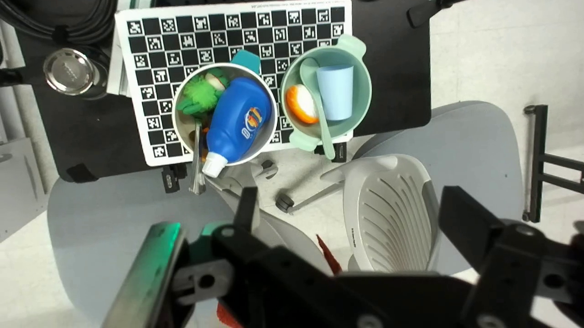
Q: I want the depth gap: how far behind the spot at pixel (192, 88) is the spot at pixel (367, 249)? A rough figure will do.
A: 35 centimetres
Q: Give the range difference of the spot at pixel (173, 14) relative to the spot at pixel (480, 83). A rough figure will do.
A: -113 centimetres
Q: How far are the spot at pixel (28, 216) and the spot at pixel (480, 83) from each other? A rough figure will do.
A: 189 centimetres
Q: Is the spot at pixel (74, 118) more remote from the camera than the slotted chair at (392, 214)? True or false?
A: false
